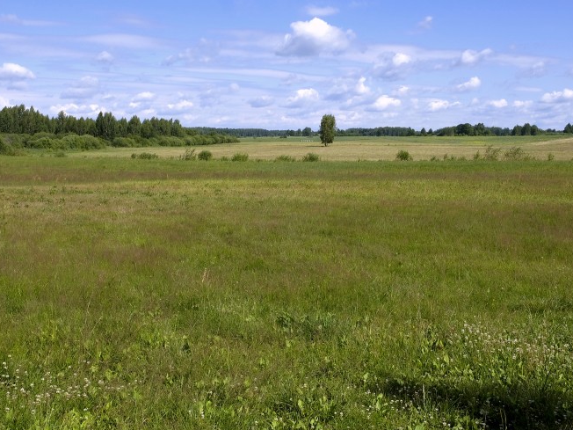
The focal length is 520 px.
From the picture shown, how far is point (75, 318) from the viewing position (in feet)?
24.8

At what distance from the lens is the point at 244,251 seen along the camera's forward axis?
13.0m

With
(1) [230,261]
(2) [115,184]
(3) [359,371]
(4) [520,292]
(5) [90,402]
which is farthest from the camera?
(2) [115,184]

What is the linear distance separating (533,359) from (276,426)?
338 centimetres

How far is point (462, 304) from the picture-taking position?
28.9ft

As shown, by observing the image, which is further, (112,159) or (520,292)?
(112,159)

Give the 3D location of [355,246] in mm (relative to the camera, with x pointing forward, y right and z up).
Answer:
(13879, 1840, -850)

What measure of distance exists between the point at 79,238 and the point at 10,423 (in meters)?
10.6

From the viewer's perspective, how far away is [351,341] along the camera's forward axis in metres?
6.91

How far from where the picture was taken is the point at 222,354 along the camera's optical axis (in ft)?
20.9

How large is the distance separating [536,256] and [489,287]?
11.7 feet

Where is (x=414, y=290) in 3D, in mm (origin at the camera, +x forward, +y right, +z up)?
(9532, 2344, -1390)

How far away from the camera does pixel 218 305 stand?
8379 mm

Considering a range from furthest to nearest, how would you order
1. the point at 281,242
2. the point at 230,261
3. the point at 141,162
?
the point at 141,162, the point at 281,242, the point at 230,261

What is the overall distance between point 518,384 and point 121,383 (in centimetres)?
427

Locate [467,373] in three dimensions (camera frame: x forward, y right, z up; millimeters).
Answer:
(5873, 2043, -1792)

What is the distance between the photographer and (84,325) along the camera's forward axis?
7170mm

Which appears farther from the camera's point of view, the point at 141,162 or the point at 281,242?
the point at 141,162

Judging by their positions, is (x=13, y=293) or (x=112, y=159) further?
(x=112, y=159)

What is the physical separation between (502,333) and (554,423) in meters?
2.35

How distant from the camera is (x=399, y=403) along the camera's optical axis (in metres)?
5.30

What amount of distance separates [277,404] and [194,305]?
3.60 m

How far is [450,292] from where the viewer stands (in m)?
9.53
